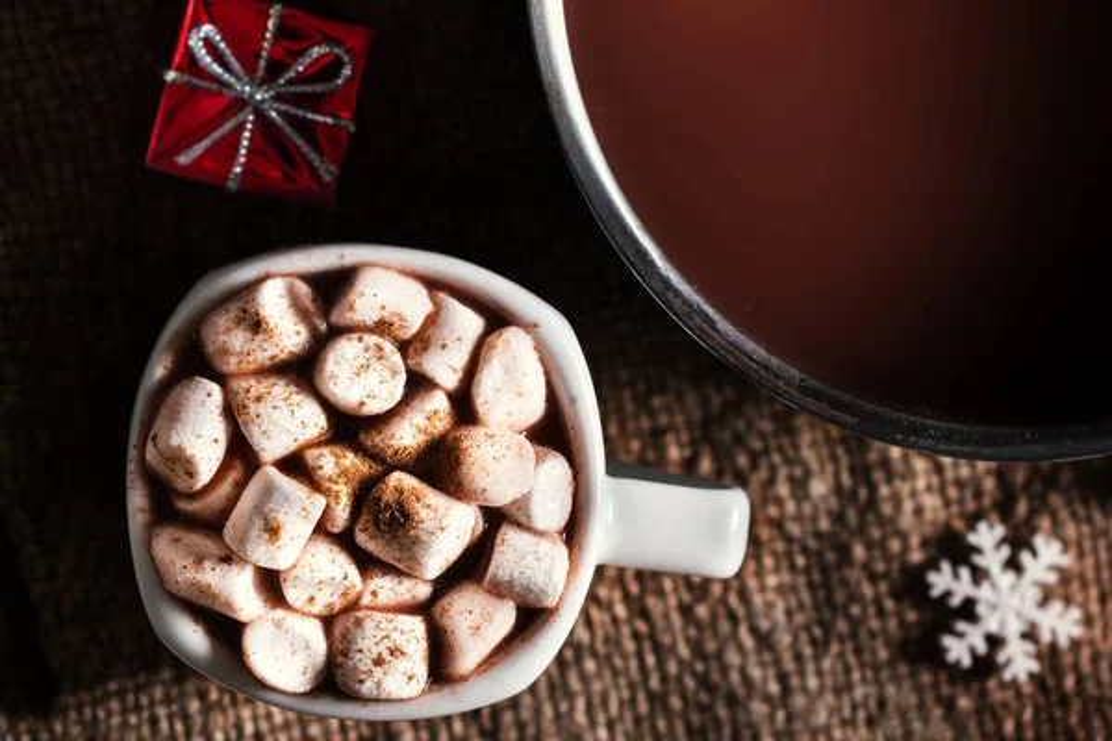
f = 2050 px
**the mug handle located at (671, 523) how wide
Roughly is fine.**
Roughly 19 millimetres

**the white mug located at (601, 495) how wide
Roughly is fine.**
Roughly 88 millimetres

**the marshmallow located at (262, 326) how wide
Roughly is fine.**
Roughly 15 millimetres

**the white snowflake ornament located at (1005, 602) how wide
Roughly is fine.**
Roughly 33 millimetres

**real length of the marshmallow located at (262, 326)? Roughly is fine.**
Roughly 24 millimetres

